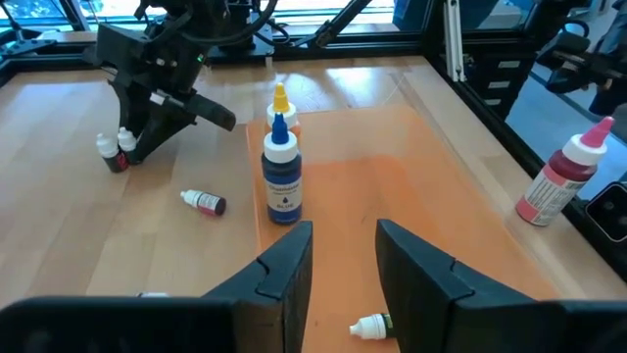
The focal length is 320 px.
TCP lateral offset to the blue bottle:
39 millimeters to the left
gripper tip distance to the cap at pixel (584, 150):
272 millimeters
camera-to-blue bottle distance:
261 millimeters
